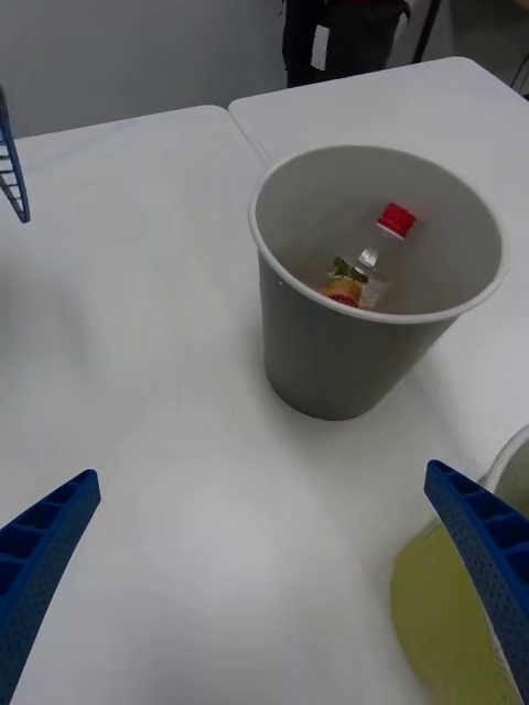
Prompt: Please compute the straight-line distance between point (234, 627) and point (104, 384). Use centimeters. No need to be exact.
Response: About 28 centimeters.

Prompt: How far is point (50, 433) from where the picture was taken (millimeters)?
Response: About 458 millimeters.

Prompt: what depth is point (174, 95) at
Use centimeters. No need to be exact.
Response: About 147 centimeters.

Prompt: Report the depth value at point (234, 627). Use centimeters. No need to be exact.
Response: About 38 centimeters.

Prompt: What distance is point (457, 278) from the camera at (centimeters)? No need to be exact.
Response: About 40 centimeters.

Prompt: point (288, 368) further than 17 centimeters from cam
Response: Yes.

